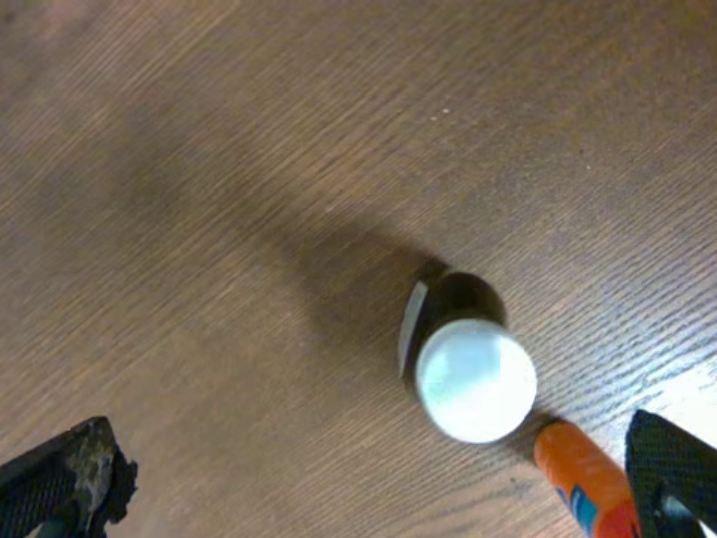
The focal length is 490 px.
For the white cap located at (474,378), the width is 3 centimeters.
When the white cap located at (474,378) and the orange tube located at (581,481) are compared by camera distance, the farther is the orange tube.
